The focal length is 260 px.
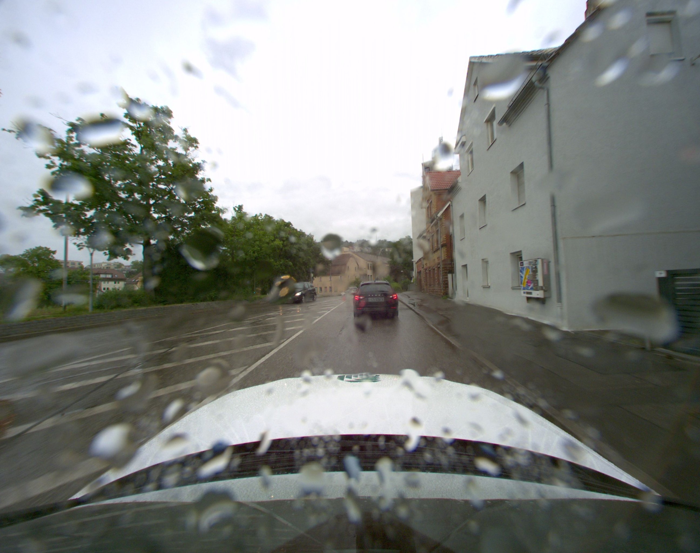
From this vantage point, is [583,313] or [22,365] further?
[583,313]

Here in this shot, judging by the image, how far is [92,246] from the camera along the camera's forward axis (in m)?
11.9

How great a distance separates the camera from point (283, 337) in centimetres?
699

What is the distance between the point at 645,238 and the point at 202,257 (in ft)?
59.5

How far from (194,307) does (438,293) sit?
1656 cm

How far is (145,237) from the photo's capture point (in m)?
13.4

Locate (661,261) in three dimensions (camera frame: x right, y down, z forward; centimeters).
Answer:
(717, -31, 612)

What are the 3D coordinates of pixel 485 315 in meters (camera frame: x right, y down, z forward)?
(4.52, 1.39, 9.08)

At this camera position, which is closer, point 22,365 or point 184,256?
point 22,365

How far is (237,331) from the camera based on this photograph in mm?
7885

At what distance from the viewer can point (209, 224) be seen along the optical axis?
15.0m

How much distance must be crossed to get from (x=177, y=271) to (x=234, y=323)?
7.55 metres

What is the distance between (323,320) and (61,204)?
14339 mm

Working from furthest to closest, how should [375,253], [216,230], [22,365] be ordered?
[375,253] > [216,230] > [22,365]

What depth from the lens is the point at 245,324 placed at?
9.22 meters

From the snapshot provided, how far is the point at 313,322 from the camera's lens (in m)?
9.48

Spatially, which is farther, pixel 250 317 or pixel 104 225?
pixel 104 225

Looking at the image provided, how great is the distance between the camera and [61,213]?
1253cm

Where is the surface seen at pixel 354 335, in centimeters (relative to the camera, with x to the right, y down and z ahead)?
(-1, 210, 927)

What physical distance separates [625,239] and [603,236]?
1.60 feet

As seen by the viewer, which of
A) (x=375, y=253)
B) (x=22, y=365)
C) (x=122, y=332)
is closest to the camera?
(x=22, y=365)

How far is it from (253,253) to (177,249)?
5.18 m

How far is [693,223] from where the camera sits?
20.3ft
